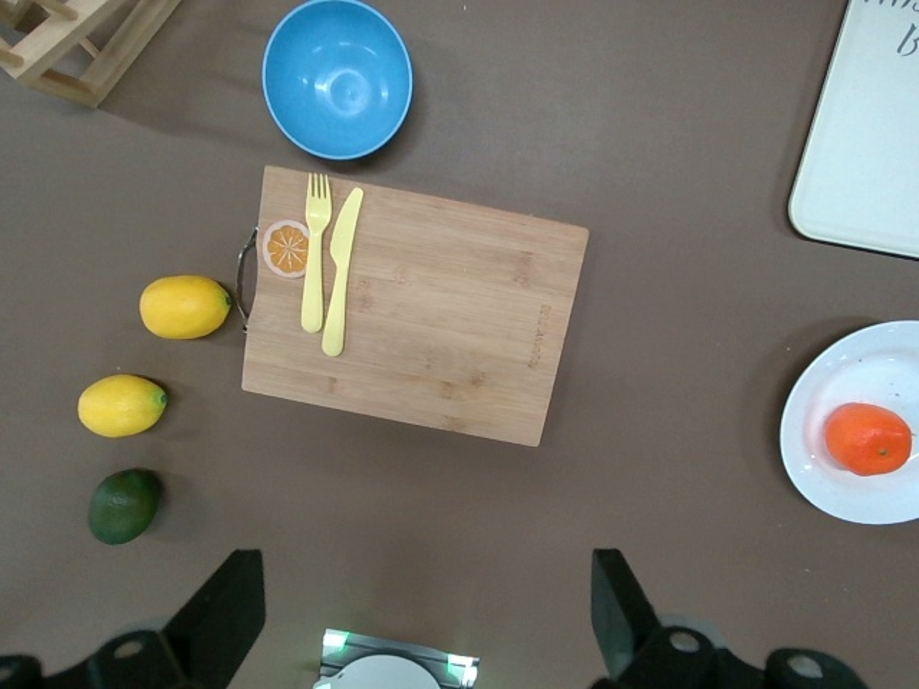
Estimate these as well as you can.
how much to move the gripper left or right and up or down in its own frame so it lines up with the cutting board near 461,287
right 7 millimetres, up 90 millimetres

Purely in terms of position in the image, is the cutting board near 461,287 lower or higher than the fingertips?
higher

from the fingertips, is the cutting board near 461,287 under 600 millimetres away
yes

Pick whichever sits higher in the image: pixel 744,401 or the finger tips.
pixel 744,401

